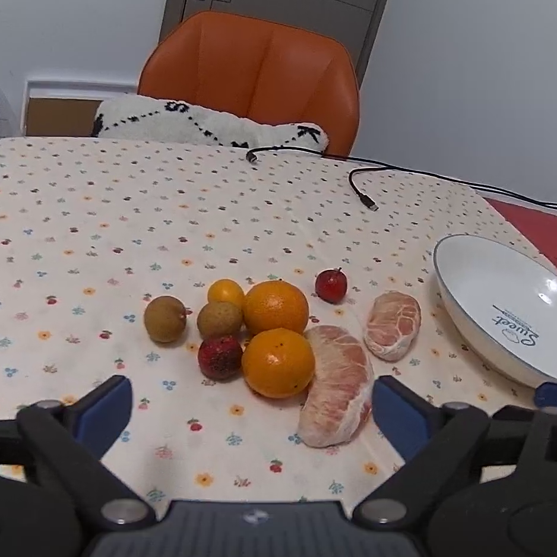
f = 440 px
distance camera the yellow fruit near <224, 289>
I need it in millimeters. It's roughly 287 mm from the lens.
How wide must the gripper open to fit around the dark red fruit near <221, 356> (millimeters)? Best guess: 25 mm.
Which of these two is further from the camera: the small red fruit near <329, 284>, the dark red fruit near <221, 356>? Farther: the small red fruit
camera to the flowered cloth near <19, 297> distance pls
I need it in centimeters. I'd estimate 25.9 cm.
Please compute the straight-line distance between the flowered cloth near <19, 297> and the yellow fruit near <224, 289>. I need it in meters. 0.136 m
